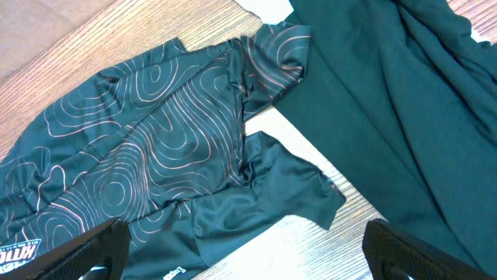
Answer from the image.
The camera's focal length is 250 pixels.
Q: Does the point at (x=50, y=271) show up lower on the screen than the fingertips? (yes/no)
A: Yes.
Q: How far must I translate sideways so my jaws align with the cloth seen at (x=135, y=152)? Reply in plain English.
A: The lateral move that lines the hand up with the cloth seen at (x=135, y=152) is 16.7cm to the left.
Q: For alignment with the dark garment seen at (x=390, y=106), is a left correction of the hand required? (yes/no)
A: No
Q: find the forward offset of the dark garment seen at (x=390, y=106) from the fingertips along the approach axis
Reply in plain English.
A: The axial distance from the jaws to the dark garment seen at (x=390, y=106) is 20.9cm.
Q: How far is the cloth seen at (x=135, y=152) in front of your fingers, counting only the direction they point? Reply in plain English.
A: Measured along the approach axis, the fingertips are short of the cloth seen at (x=135, y=152) by 26.0cm.
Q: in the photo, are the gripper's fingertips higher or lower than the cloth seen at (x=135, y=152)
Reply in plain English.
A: In the photo, the gripper's fingertips appear lower than the cloth seen at (x=135, y=152).
